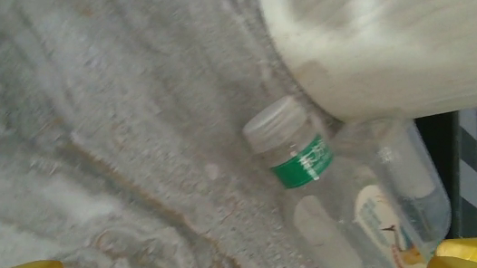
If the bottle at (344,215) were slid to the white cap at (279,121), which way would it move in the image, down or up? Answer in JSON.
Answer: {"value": "up"}
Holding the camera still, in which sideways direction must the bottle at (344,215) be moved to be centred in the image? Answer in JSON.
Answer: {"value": "left"}
